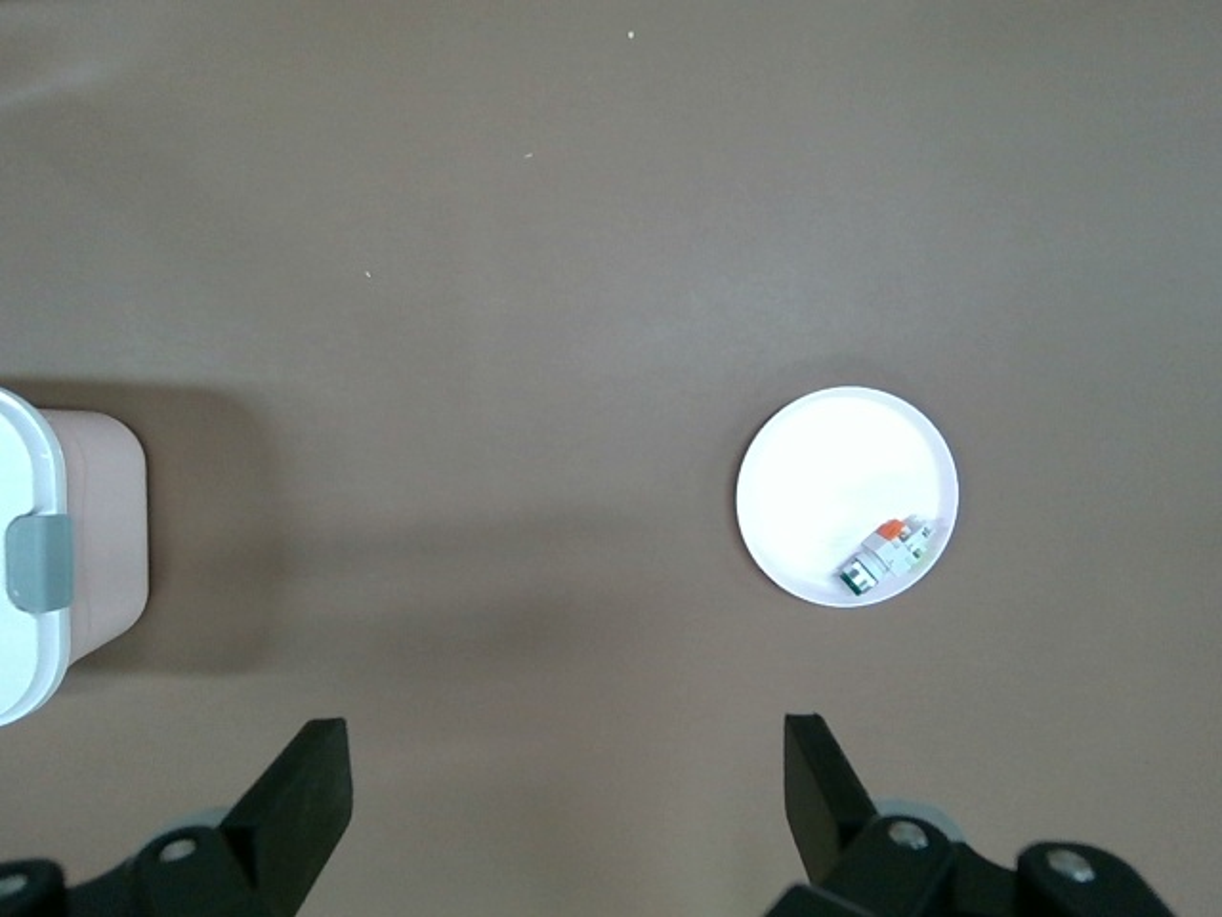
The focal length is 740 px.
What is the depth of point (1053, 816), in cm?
65.3
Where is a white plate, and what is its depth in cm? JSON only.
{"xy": [850, 459], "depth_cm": 62.4}
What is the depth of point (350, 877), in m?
0.673
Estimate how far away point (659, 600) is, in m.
0.644
